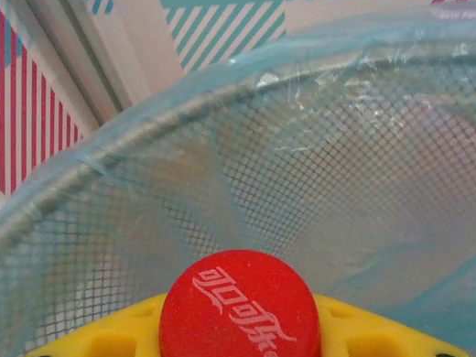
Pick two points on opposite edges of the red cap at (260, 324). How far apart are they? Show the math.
Actual size ≈ 3.0 cm
Endpoints: (159, 324), (319, 324)
Apparent size = 319 − 159 = 160 px
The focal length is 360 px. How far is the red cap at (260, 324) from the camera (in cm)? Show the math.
Distance from the camera = focal length × actual size / apparent size = 360 × 3.0 / 160 = 6.8 cm
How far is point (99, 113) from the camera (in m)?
0.31
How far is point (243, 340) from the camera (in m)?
0.06
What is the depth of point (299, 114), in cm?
12.8
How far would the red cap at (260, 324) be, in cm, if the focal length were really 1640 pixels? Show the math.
Distance from the camera = focal length × actual size / apparent size = 1640 × 3.0 / 160 = 30.8 cm
